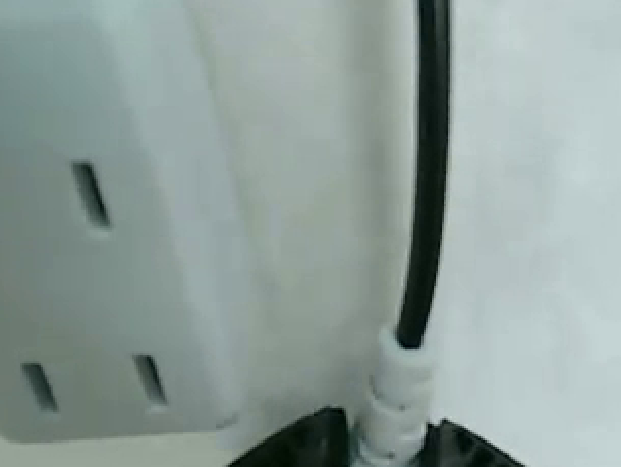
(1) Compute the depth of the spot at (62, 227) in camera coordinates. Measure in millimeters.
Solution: 100 millimeters
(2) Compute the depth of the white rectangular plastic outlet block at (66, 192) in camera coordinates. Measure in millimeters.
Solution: 98 millimeters
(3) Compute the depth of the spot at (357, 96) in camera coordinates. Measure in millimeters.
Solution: 108 millimeters
